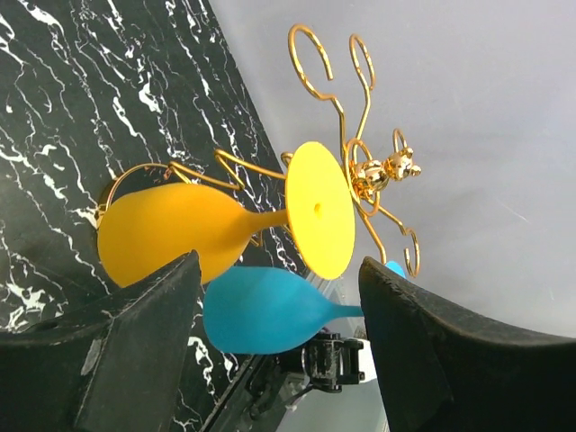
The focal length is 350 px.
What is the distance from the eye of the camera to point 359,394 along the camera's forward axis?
2.856 feet

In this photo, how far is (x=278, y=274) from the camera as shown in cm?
31.1

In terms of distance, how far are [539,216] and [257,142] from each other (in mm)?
514

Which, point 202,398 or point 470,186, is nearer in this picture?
point 202,398

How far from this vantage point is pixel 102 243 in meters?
0.25

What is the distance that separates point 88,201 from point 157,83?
8.18 inches

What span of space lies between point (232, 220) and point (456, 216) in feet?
1.85

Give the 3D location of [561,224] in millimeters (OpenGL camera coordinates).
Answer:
(472, -10, -587)

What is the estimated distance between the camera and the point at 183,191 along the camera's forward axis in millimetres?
235

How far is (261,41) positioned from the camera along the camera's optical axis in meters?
0.66

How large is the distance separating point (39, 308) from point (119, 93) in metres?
0.27

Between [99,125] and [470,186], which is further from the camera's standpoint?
[470,186]

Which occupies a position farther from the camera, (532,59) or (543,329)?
(543,329)

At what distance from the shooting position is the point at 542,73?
0.49 m

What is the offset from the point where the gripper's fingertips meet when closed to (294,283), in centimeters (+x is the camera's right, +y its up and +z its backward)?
(1.3, -3.6, -15.3)

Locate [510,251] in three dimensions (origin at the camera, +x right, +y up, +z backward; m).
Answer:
(0.427, -0.062, -0.650)

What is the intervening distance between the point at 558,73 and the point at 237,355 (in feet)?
2.03

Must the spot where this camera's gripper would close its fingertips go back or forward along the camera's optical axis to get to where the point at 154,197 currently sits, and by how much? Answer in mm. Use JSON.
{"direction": "forward", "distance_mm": 88}

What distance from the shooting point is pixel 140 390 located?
89mm

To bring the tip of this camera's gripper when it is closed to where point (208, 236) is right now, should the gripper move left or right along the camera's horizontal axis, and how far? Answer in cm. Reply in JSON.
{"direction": "left", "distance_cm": 4.4}

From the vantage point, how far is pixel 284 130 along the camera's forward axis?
2.376 feet

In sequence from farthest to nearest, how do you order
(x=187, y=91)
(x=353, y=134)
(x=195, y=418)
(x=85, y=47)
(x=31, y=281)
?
(x=353, y=134), (x=187, y=91), (x=195, y=418), (x=85, y=47), (x=31, y=281)

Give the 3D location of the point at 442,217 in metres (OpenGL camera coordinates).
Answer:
(0.308, 0.002, -0.672)

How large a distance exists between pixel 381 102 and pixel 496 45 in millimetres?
181

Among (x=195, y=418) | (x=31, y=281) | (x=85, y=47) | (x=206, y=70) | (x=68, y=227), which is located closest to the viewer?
(x=31, y=281)

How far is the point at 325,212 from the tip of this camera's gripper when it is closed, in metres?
0.06

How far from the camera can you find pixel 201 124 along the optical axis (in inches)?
22.06
